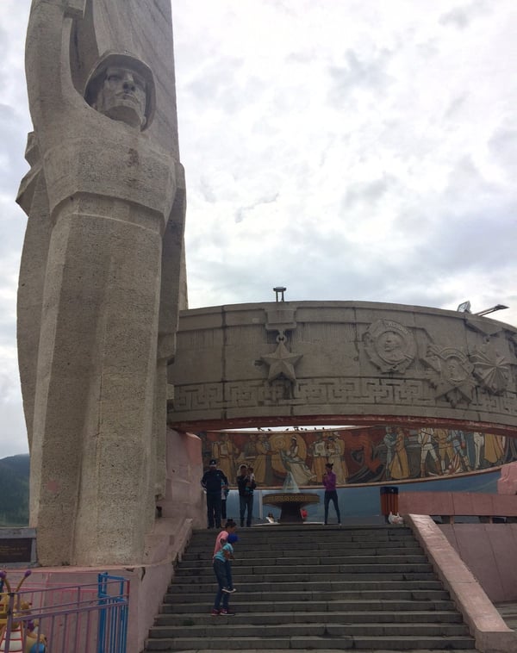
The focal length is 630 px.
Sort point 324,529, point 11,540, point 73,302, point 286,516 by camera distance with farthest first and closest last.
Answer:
point 286,516, point 324,529, point 73,302, point 11,540

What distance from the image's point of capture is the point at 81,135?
7613mm

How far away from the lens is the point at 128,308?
7301 millimetres

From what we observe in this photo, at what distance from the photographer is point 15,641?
13.5 feet

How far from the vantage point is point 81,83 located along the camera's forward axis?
925 centimetres

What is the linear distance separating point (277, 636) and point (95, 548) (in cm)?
203

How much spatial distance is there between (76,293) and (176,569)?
3710mm

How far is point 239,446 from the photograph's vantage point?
22.2 meters

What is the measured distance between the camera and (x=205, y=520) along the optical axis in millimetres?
12516

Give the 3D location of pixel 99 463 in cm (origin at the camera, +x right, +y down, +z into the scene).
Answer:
(-166, 143, 661)

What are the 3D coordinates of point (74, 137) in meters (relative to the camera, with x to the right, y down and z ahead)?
(-2.22, -2.28, 7.64)

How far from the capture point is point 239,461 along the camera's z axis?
22125 mm

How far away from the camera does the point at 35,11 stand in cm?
798

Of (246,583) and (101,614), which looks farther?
(246,583)

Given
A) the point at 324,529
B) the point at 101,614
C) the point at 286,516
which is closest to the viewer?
the point at 101,614

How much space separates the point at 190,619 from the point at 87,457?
6.68 feet

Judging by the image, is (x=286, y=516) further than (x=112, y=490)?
Yes

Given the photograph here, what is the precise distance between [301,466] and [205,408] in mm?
10375

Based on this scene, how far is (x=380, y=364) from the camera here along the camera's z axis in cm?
1250

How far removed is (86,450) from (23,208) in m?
4.30

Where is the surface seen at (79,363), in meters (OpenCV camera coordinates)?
(-2.00, 0.42, 7.08)

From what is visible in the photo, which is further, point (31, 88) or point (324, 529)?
point (324, 529)

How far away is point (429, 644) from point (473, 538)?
17.5ft
